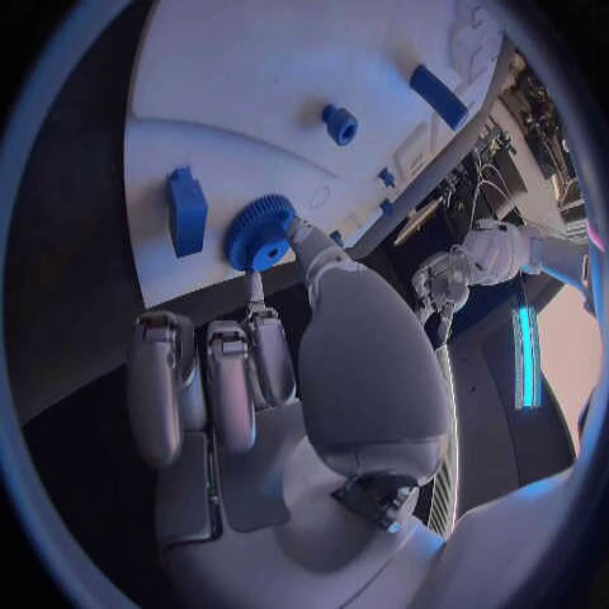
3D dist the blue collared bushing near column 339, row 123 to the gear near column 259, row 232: 7.3 centimetres
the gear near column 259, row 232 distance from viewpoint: 11.1 centimetres
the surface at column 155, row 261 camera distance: 8.8 centimetres
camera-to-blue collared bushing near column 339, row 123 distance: 6.3 centimetres
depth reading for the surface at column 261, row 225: 11.0 centimetres
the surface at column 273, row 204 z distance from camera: 10.7 centimetres
